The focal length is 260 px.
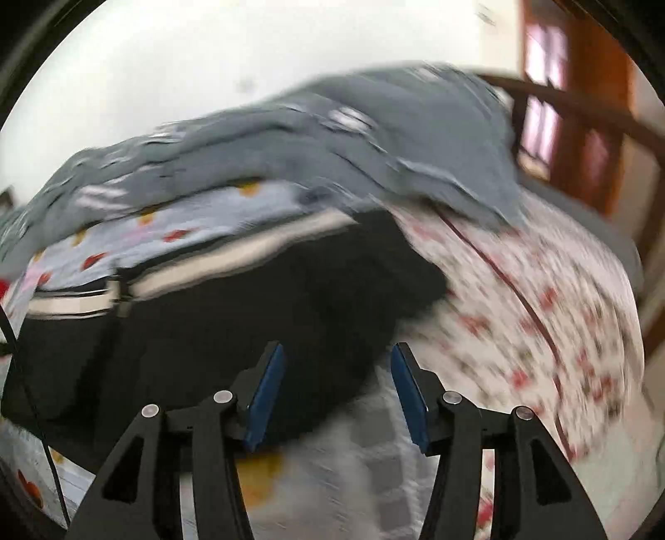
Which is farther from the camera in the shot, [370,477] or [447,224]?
[447,224]

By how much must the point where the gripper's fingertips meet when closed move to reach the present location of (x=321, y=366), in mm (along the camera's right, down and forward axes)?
(-13, 24, 48)

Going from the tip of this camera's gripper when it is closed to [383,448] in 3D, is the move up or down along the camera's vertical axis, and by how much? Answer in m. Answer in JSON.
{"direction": "down", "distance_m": 0.076}

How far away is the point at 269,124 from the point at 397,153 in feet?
0.775

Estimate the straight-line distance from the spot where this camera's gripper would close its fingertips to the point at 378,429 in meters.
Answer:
0.076

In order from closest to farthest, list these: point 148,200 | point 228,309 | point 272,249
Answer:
point 228,309
point 272,249
point 148,200

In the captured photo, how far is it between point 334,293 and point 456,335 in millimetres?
116

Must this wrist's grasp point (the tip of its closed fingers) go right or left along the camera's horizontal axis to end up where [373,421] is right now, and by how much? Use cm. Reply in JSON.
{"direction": "right", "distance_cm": 2.4}

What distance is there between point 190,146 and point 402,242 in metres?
0.431

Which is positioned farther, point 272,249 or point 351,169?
point 351,169

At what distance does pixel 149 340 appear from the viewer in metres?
0.195

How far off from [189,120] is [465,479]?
67.6 cm

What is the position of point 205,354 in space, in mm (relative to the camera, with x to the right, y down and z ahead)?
(-111, 60, 191)

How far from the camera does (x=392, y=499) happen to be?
0.120 meters

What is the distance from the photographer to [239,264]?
265 mm

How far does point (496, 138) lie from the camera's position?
1.165 feet

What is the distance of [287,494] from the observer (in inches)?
4.86

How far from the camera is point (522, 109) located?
1.188 feet

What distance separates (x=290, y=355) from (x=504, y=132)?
54.2cm

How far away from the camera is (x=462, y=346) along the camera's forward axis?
0.660 feet

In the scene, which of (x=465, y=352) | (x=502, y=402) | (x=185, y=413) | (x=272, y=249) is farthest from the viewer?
(x=272, y=249)

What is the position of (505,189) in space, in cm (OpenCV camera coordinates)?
(28.7, -16.0, 35.0)

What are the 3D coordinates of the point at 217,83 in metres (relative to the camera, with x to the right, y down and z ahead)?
(-0.338, -0.566, 0.502)

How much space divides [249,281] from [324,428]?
156 millimetres

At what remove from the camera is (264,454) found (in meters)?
0.142

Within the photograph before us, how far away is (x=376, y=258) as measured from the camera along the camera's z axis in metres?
0.229
